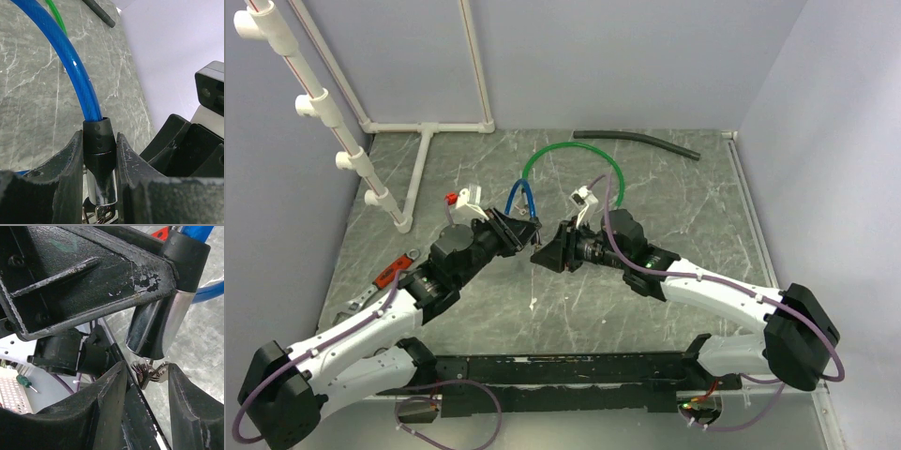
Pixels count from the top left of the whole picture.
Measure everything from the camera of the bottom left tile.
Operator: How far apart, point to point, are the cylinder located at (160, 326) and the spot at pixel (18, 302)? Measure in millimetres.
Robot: About 71 millimetres.
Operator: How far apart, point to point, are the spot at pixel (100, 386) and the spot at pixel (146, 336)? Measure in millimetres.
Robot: About 31 millimetres.
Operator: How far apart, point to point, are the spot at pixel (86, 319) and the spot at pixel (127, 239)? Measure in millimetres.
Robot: About 46 millimetres.
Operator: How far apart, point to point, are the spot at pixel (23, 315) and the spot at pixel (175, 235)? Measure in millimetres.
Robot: About 83 millimetres.
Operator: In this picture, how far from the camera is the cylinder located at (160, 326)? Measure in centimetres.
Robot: About 10.6 centimetres.
